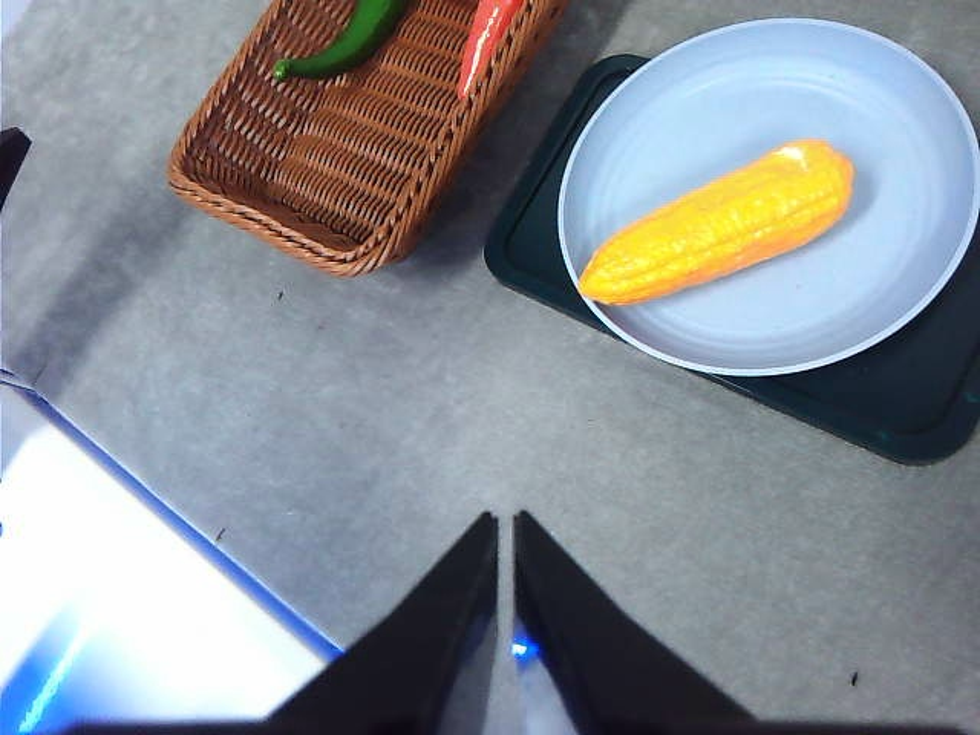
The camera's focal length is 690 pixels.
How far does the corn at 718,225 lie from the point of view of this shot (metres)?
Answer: About 0.326 metres
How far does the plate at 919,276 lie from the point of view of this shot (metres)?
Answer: About 0.317 metres
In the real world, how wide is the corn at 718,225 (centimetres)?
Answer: About 4.5 centimetres
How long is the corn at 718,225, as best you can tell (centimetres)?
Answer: About 13.5 centimetres
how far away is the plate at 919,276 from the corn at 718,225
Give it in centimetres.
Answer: About 9.3 centimetres
